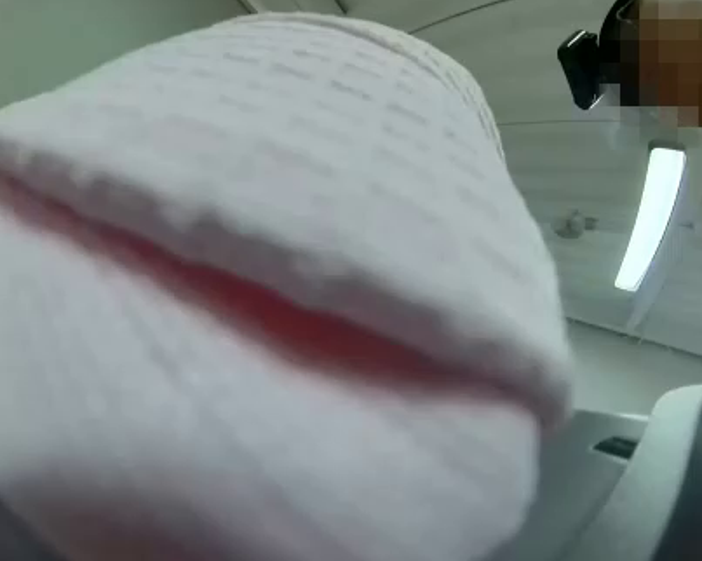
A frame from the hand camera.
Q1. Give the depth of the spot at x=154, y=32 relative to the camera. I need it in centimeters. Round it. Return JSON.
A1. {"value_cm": 73}

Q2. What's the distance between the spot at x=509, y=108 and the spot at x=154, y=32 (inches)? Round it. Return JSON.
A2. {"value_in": 75}

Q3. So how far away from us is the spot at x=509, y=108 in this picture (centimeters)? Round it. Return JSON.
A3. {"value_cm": 120}

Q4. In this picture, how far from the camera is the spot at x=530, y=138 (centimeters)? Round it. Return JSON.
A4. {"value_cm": 128}

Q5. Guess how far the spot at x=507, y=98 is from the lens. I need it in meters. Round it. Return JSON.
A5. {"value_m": 1.15}

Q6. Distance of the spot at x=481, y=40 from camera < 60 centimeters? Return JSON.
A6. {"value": false}

